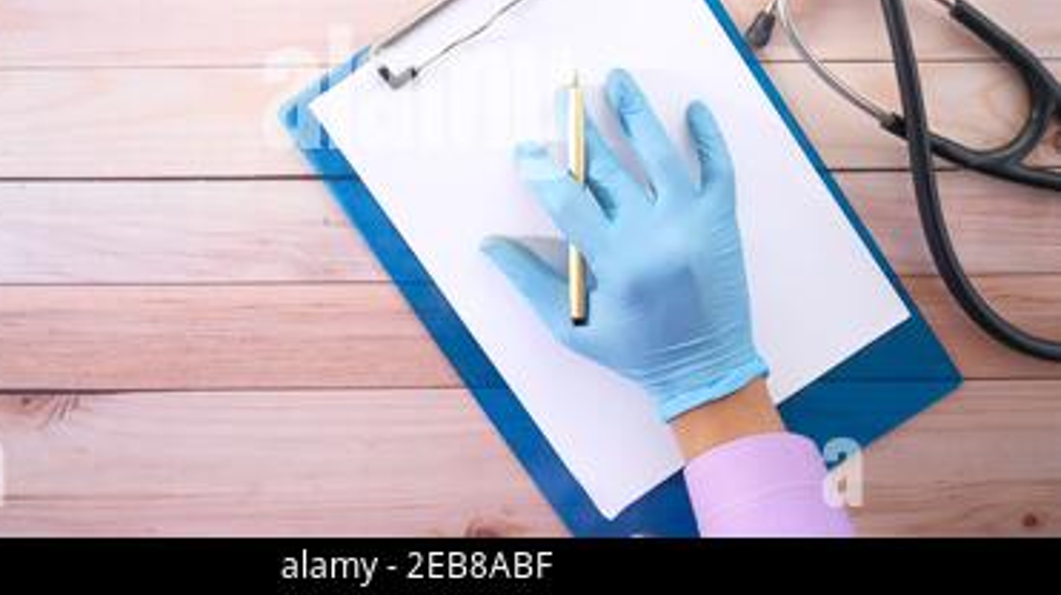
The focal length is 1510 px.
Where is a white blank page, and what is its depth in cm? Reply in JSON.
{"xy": [513, 104], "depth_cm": 84.5}
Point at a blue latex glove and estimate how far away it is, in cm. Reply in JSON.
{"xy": [647, 258], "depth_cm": 81.0}
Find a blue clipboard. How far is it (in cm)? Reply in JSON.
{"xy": [807, 410], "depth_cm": 84.8}
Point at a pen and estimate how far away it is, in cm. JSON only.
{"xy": [579, 175], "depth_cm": 81.0}
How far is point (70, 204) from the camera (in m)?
0.849
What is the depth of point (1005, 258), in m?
0.851
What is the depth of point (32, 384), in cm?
84.8
